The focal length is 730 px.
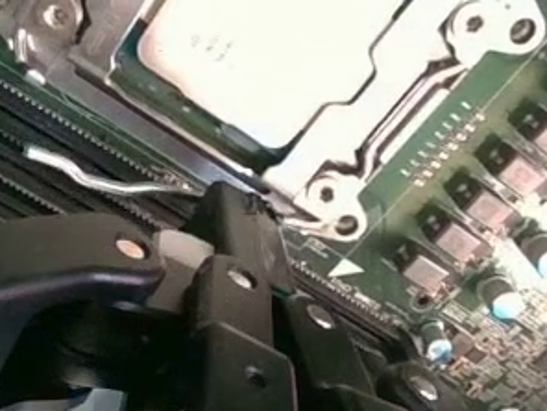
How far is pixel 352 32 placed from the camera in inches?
6.12

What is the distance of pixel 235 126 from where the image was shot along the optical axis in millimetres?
160

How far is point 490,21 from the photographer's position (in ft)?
0.52

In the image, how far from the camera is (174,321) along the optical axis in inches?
4.38

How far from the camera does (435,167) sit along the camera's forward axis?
0.591 feet

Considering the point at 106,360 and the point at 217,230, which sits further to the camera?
the point at 217,230

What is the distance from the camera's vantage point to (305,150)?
0.17 metres

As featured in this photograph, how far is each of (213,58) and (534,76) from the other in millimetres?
73

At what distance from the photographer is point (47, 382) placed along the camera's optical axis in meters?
0.10

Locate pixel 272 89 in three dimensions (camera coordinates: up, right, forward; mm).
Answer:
(24, -1, 158)

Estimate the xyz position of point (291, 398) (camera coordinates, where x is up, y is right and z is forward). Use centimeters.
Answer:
(-2.4, 0.2, 9.1)

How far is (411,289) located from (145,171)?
0.08 metres

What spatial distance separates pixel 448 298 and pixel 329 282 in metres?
0.03

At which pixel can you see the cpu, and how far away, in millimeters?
(285, 2), 150 millimeters

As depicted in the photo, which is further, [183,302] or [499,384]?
[499,384]

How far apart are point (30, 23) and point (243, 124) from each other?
0.162ft

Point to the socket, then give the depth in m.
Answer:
(56, 2), 0.145 m

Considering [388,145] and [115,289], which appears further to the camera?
[388,145]

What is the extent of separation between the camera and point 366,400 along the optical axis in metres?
0.10

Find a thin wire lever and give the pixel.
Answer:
[63, 161]
